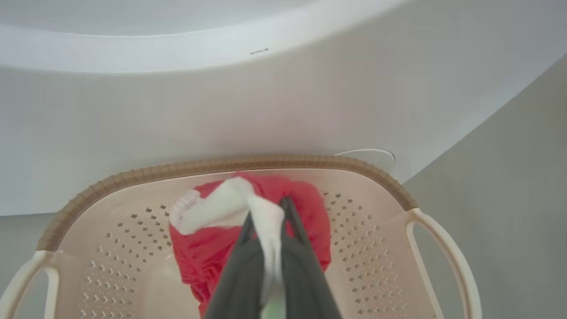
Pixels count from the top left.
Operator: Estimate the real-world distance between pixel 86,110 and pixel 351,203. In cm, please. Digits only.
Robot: 22.8
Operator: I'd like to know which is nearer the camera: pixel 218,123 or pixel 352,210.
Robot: pixel 218,123
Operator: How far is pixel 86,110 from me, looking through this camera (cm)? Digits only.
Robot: 17.9
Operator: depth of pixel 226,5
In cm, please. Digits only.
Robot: 14.7
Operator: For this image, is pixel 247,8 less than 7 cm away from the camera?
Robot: No.
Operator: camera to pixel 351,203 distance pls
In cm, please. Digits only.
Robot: 25.0
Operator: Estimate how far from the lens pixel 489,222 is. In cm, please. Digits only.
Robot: 44.5
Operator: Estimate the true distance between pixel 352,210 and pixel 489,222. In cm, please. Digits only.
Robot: 34.9
